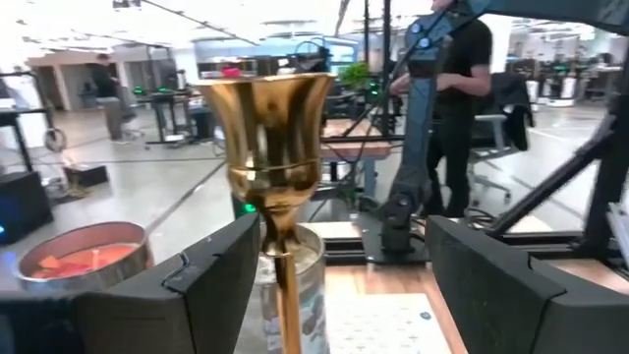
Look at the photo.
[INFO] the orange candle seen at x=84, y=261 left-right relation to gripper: Left
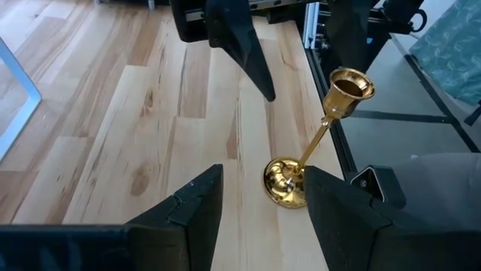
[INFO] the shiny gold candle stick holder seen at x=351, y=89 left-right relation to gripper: Right
